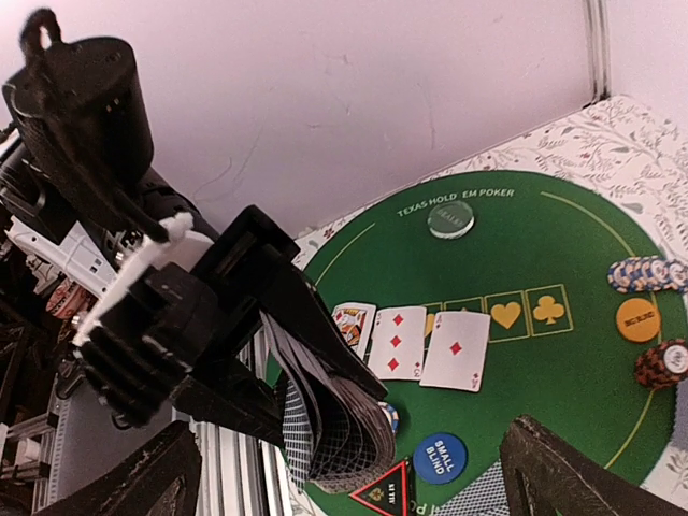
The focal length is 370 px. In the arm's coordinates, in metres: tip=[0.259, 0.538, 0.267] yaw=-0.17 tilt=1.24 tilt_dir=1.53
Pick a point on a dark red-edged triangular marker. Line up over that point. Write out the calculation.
Dark red-edged triangular marker: at (388, 495)
Where the gripper would land: (458, 500)
Gap right in the image ≈ -0.061 m
Gap up in the image ≈ 0.015 m
Image right, in the arm's axes = (cos(yaw), sin(yaw)) = (cos(-0.17), sin(-0.17)) = (0.986, -0.169)
Image up, in the arm's axes = (-sin(yaw), cos(yaw)) = (0.169, 0.986)
Move = gap right × image right + gap up × image up = -0.061 × (0.986, -0.169) + 0.015 × (0.169, 0.986) = (-0.058, 0.025) m
Target = tip + move = (0.259, 0.538) + (-0.058, 0.025) = (0.201, 0.563) m
Distance to move = √((-0.058)² + 0.025²) = 0.063 m
Lined up before the move (within 0.02 m)? 0.063 ≥ 0.02, so no
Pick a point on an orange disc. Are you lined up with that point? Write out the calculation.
Orange disc: at (639, 319)
Where the gripper would land: (458, 500)
Gap right in the image ≈ 0.211 m
Gap up in the image ≈ 0.115 m
Image right, in the arm's axes = (cos(yaw), sin(yaw)) = (cos(-0.17), sin(-0.17)) = (0.986, -0.169)
Image up, in the arm's axes = (-sin(yaw), cos(yaw)) = (0.169, 0.986)
Move = gap right × image right + gap up × image up = 0.211 × (0.986, -0.169) + 0.115 × (0.169, 0.986) = (0.227, 0.078) m
Target = tip + move = (0.259, 0.538) + (0.227, 0.078) = (0.486, 0.616) m
Distance to move = √(0.227² + 0.078²) = 0.240 m
Lined up (within 0.02 m)? 0.240 ≥ 0.02, so no
